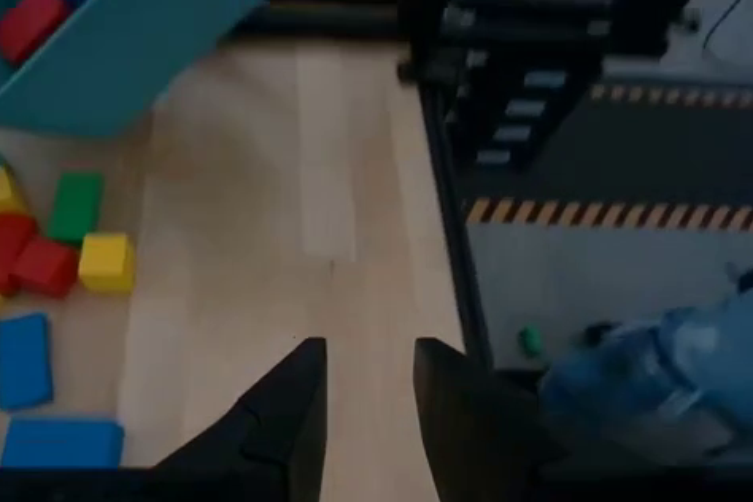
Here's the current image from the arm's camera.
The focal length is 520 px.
Query: To close the horizontal gap between the blue block at x=51, y=444 and the gripper by moving only the gripper, should it be shifted left or right?
Result: Left
Query: When listing objects in order starting from the image's right edge, does the red block at x=11, y=227 come after or before the gripper?
Result: After
